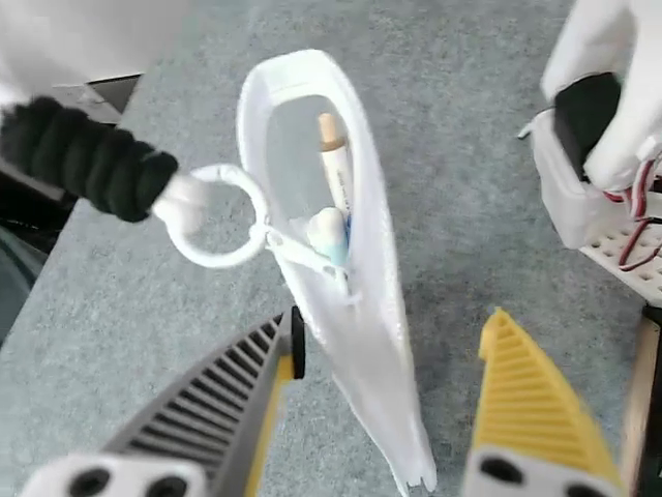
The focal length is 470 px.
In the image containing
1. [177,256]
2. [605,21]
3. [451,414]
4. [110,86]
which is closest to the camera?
[605,21]

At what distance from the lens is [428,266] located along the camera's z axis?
0.333m

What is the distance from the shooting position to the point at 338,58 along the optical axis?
455mm

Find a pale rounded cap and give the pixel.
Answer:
(328, 233)

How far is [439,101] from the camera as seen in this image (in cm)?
38.4

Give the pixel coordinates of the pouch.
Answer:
(357, 310)

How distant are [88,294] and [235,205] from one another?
0.616ft

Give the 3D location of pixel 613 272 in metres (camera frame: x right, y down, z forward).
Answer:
(0.174, 0.018, 0.279)

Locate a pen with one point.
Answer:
(333, 155)

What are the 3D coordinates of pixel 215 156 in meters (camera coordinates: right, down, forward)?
(-0.107, -0.088, 0.485)

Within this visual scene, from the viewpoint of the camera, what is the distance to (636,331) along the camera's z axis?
26.6 cm

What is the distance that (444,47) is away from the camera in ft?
1.323

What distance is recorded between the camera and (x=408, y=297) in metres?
0.331

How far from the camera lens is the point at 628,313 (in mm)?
271

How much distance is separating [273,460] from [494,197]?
241 millimetres

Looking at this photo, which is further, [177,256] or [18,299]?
[18,299]

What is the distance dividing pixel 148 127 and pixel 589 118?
47.9 cm

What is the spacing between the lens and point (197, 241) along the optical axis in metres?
0.448

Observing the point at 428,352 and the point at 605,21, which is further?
the point at 428,352

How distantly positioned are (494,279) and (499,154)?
95mm
